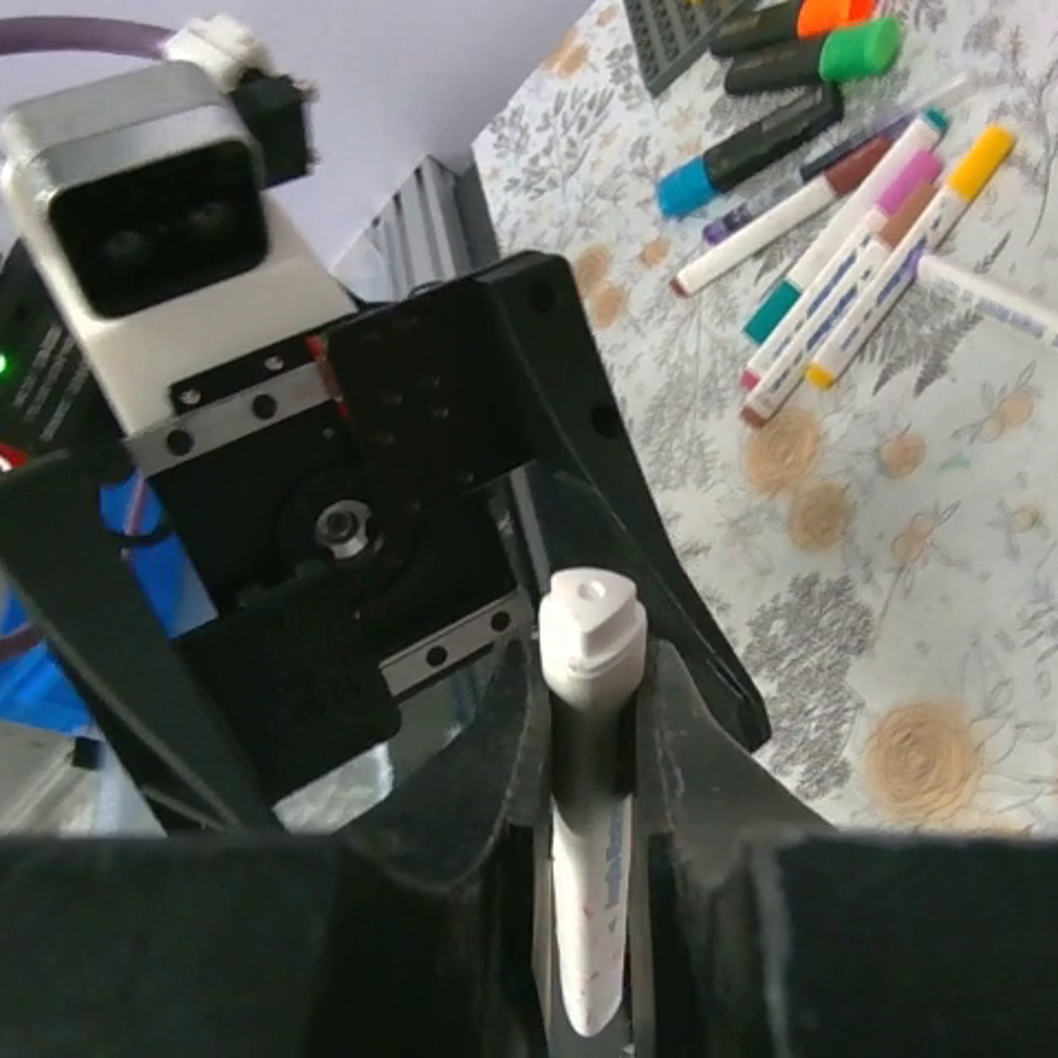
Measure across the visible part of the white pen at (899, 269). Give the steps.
Physical size ≈ 12.3 cm
Edge pixels: (812, 383), (1005, 131)
Size in pixels = √((1005 - 812)² + (383 - 131)²) = 317 px
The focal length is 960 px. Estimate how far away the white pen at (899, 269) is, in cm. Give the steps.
Distance from the camera = focal length × physical size / size in pixels = 960 × 12.3 / 317 = 37.2 cm
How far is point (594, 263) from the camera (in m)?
0.562
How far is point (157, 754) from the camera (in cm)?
19.7
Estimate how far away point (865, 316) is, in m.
0.388
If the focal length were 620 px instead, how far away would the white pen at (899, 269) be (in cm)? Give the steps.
Distance from the camera = focal length × physical size / size in pixels = 620 × 12.3 / 317 = 24.1 cm
